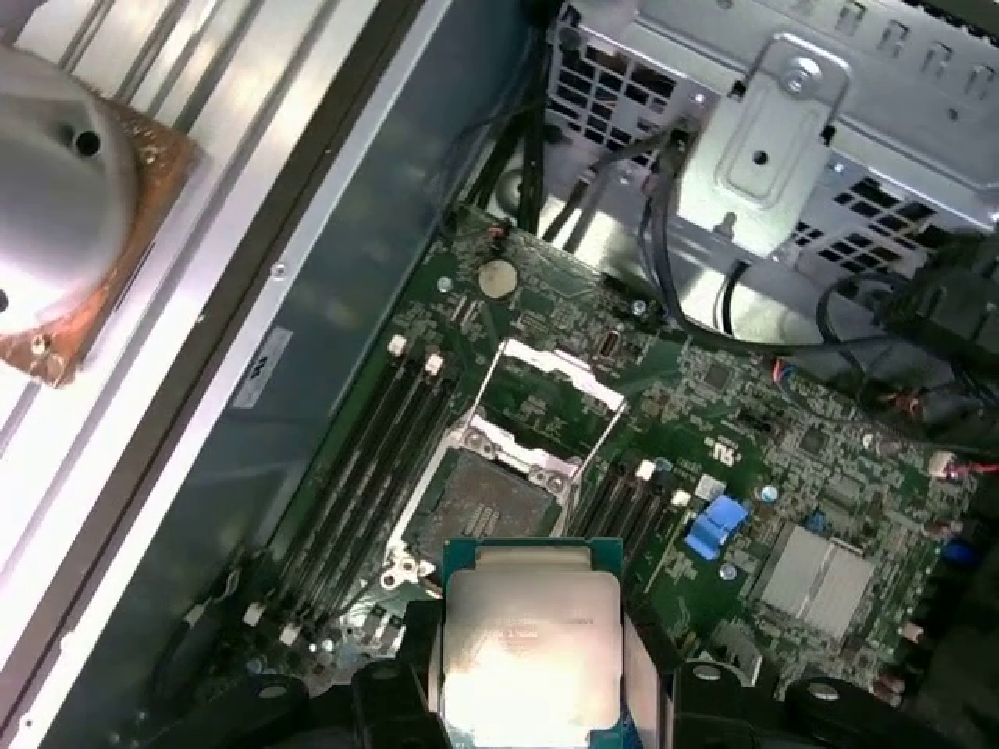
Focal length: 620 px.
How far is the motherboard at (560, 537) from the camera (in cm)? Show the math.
Physical size: about 30.8 cm
Edges: (333, 425), (889, 700)
Size in the image = sqrt((889 - 333)^2 + (700 - 425)^2) = 620 px
Distance from the camera = focal length * physical size / size in the image = 620 * 30.8 / 620 = 30.8 cm
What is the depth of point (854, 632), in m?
0.306
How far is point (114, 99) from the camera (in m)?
0.352
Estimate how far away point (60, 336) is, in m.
0.332
